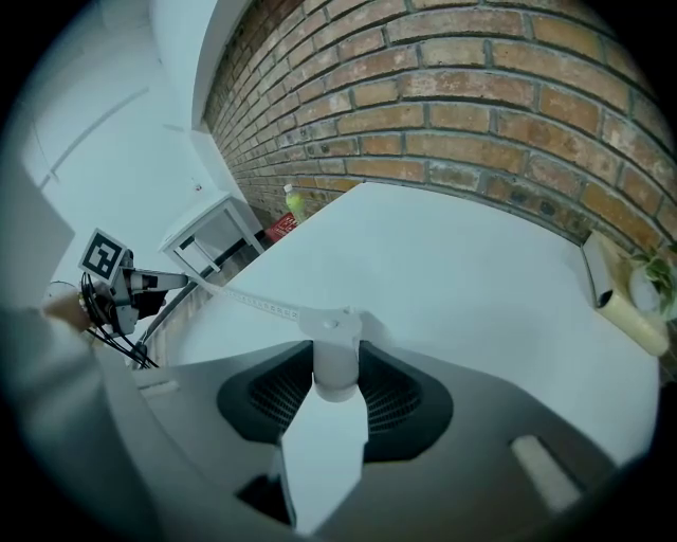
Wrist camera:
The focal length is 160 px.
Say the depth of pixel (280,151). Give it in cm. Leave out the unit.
57.6
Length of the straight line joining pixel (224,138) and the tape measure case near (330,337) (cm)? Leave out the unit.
150.3
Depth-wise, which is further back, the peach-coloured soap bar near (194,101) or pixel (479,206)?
no peach-coloured soap bar visible
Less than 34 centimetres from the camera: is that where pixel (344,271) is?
yes
